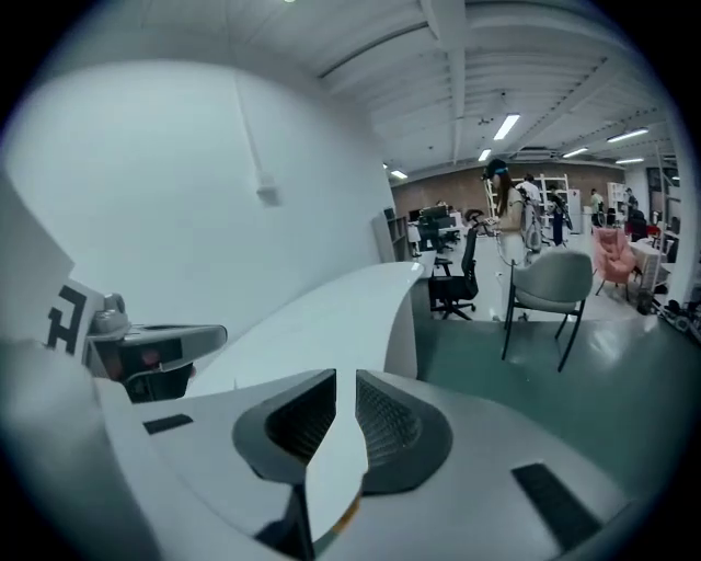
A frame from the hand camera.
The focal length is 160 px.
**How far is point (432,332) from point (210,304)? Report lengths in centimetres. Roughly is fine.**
159

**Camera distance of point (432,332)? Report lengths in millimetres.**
1400

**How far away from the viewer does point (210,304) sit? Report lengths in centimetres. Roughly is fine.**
50

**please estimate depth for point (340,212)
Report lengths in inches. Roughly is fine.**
45

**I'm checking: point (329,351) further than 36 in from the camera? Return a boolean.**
false

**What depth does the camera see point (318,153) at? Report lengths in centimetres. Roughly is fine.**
95

